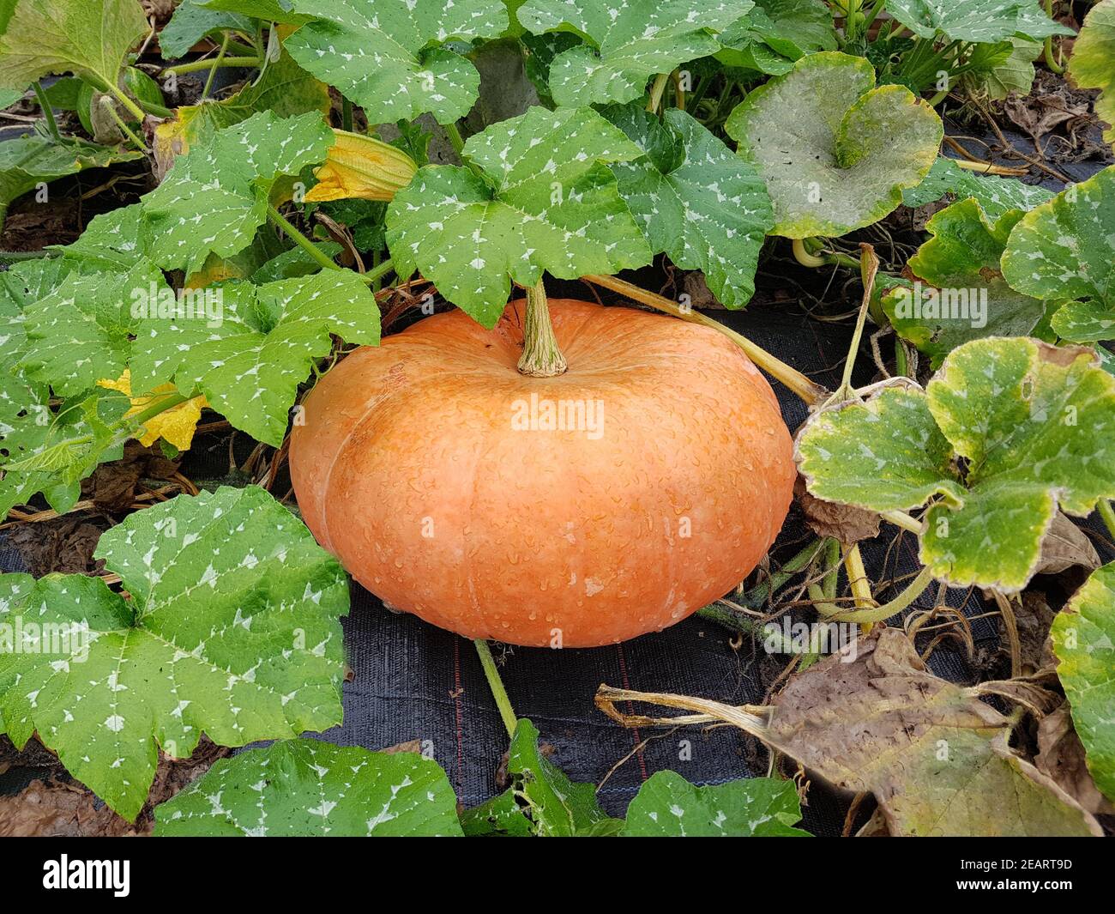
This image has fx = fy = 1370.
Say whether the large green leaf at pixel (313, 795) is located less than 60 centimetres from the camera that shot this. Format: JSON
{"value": false}
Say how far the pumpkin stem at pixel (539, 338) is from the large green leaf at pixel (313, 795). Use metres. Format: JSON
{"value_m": 0.385}
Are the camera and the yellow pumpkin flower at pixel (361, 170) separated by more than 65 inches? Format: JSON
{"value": false}
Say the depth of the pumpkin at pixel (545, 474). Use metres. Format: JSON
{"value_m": 0.953}
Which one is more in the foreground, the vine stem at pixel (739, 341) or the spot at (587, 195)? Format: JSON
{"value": "spot at (587, 195)"}
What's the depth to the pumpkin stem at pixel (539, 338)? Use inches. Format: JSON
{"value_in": 41.1}
